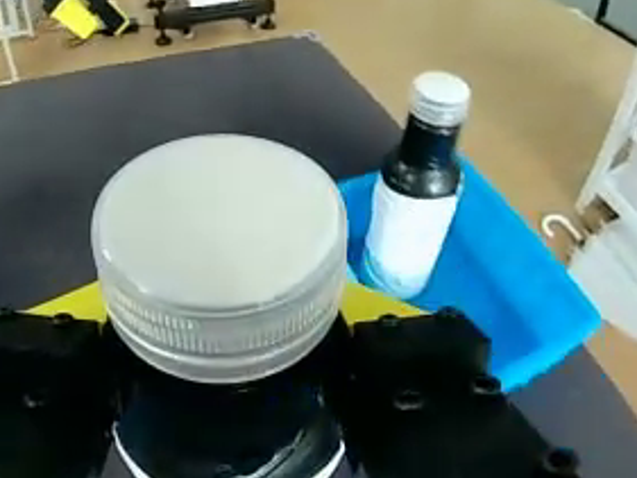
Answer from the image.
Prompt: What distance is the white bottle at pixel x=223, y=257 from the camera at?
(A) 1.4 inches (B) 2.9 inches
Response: (B)

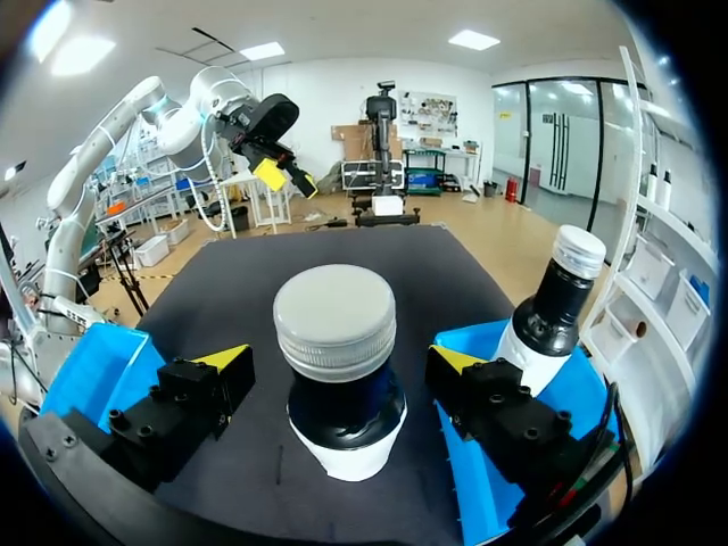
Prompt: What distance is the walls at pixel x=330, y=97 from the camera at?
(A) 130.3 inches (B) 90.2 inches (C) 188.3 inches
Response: (A)

